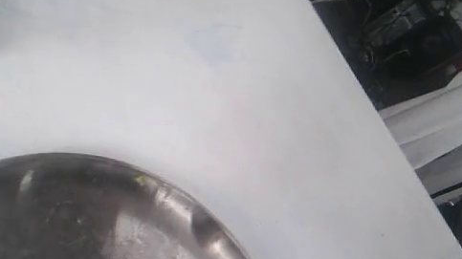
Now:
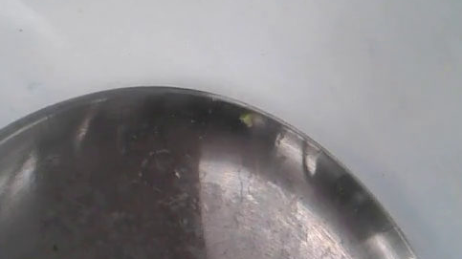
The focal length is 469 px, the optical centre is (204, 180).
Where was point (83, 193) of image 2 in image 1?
[0, 233]
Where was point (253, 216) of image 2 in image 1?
[140, 256]
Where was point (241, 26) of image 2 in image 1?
[145, 103]
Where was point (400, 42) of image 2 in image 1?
[279, 120]
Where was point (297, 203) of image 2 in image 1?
[179, 246]
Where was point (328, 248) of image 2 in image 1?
out of view
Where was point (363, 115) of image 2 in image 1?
[242, 178]
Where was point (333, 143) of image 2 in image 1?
[213, 200]
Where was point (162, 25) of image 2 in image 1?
[77, 100]
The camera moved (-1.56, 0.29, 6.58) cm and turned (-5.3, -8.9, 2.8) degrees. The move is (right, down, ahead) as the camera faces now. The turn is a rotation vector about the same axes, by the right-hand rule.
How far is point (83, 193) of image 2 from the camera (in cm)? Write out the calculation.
Same point in image 1: (0, 233)
Lens distortion: small
Without the rotation = (0, 233) rotated by (5.3, 8.9, -2.8) degrees = (84, 195)
Shift in y = 195 - 193 = 2 px, too small to triangulate
Depth ≈ 17.7 cm
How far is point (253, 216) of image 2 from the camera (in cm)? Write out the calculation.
Same point in image 1: (140, 256)
Lens distortion: small
Without the rotation = (140, 256) rotated by (5.3, 8.9, -2.8) degrees = (216, 213)
Shift in x = 216 - 253 = -37 px
Pixels from centre = 216 - 204 = 12 px
Depth = (focal length * move right - pixels from centre * move ahead) / shift = (469 * (-1.56) - 12 * 6.58) / (-37) = (-731.64 - 78.96) / (-37) = -810.6 / (-37) = 21.9 cm
